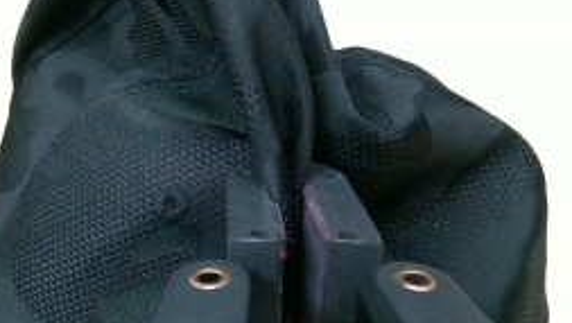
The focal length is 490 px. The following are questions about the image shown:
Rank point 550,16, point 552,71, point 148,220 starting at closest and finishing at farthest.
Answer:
point 148,220
point 552,71
point 550,16

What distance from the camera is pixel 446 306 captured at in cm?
6.8

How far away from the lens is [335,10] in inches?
10.60

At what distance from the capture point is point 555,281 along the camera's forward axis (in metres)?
0.161

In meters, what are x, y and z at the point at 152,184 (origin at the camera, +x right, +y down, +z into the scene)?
(-0.027, 0.005, 0.098)

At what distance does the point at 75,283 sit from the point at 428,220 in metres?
0.076

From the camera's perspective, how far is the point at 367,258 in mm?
78

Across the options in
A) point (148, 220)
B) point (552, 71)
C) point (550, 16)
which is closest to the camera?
point (148, 220)

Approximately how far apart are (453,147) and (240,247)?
53mm

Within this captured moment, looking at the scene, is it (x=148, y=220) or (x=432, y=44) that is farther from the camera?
(x=432, y=44)

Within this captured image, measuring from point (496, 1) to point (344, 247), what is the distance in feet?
0.703

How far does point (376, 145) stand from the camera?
0.339 feet

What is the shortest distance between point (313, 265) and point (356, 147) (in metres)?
0.030

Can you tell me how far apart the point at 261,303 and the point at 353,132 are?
4.3cm

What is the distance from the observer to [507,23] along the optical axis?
9.35 inches

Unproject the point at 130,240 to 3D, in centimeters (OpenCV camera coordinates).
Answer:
(-3.1, 1.6, 9.6)

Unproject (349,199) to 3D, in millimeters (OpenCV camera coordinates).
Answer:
(11, 7, 90)

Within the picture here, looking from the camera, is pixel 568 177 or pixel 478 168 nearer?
pixel 478 168

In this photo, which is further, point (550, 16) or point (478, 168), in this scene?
point (550, 16)

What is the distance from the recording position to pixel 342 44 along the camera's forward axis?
0.253 meters

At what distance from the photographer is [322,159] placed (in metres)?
0.112

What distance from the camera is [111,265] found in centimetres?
9.6
